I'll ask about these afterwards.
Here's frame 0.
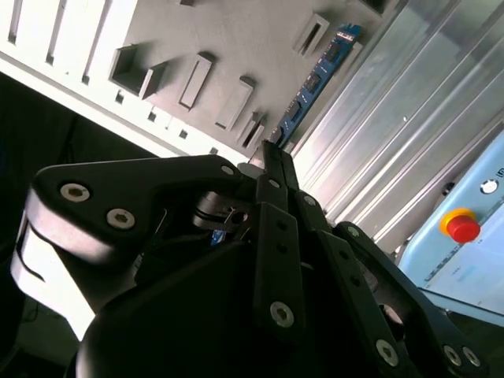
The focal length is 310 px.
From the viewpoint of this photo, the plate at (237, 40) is 30 cm away.
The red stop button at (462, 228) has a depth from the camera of 32 cm.
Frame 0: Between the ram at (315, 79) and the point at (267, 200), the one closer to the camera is the point at (267, 200).
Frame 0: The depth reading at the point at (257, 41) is 30 cm.
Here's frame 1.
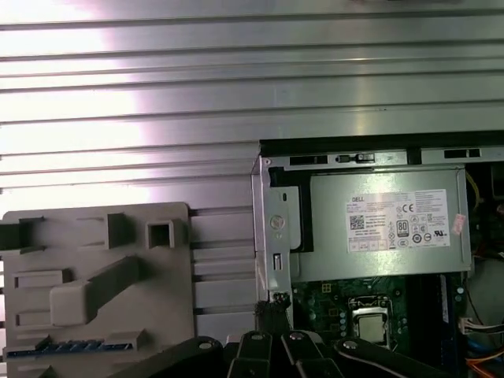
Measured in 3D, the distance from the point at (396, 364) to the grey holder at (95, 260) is 35 cm.
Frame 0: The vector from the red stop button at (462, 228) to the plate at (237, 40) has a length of 30 cm.
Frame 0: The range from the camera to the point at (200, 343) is 6 cm.
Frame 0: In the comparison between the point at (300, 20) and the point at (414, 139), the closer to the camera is the point at (300, 20).
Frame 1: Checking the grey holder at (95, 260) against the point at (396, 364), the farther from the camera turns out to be the grey holder at (95, 260).
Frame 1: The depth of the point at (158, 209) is 37 cm.
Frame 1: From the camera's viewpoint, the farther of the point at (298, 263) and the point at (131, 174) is the point at (131, 174).
